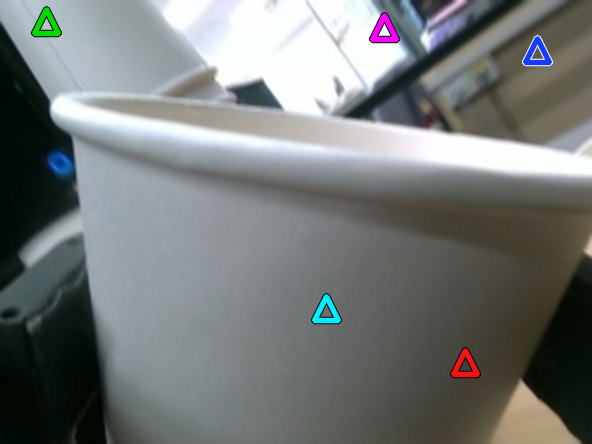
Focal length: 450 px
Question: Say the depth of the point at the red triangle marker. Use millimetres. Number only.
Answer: 57

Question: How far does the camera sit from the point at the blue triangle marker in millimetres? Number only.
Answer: 1393

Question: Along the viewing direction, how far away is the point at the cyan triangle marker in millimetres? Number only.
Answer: 50

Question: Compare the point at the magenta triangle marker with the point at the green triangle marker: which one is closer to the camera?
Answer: point at the green triangle marker

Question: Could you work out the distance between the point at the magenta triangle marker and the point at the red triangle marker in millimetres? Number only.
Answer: 4930

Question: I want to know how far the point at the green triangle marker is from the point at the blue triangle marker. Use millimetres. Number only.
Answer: 1517

